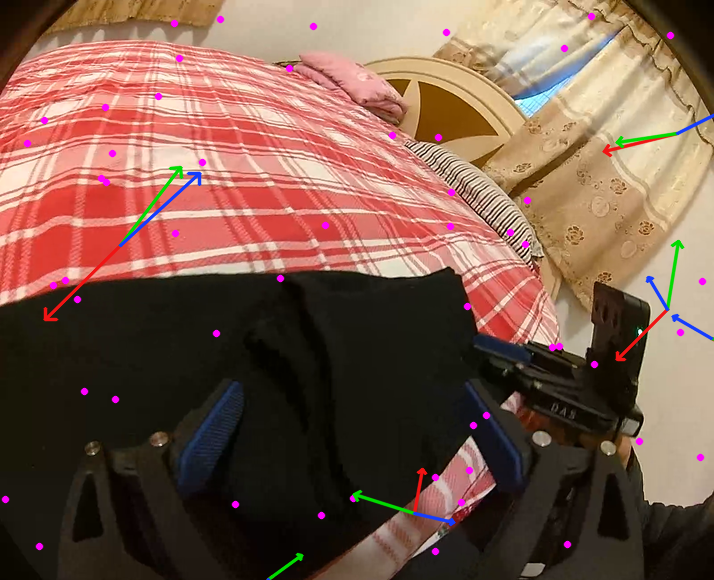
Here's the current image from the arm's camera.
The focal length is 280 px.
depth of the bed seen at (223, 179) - 19.6 cm
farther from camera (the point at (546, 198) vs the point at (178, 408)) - the point at (546, 198)
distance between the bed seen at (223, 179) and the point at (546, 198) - 114.7 cm
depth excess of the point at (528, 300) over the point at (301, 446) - 24.0 cm
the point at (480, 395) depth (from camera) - 9.3 cm
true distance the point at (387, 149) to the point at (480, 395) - 69.9 cm
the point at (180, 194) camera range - 15.9 cm
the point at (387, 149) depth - 62.9 cm
